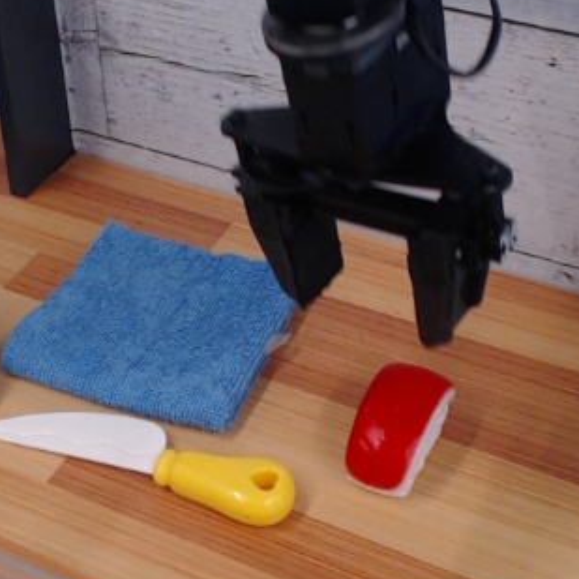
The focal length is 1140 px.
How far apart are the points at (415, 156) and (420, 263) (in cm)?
3.2
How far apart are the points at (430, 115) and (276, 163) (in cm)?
5.2
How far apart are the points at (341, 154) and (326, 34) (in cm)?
4.0
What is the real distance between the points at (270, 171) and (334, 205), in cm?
2.5
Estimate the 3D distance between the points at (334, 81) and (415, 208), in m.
0.05
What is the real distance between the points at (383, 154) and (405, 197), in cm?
2.2
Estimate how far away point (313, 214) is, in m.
0.39
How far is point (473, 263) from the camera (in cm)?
35.0
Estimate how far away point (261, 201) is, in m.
0.37
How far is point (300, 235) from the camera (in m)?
0.39
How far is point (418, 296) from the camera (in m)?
0.36
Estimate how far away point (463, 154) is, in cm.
33.4
